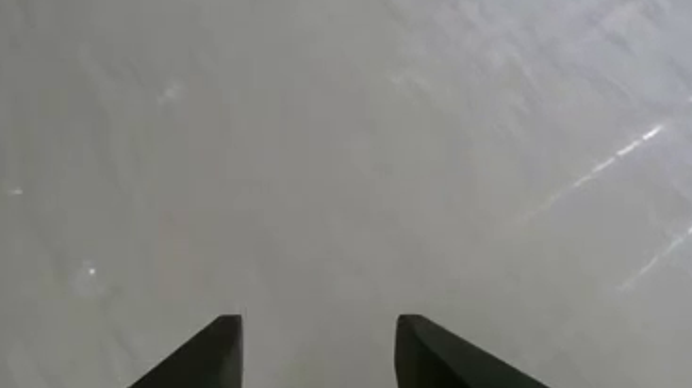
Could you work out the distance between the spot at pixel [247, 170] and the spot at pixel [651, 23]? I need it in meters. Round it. 0.13
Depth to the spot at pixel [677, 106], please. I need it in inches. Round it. 8
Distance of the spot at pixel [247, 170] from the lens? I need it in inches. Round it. 7
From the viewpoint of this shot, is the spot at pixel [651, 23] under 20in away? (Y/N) Y
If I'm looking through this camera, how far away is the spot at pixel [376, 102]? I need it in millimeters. 187
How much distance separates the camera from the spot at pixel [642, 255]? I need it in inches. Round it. 7
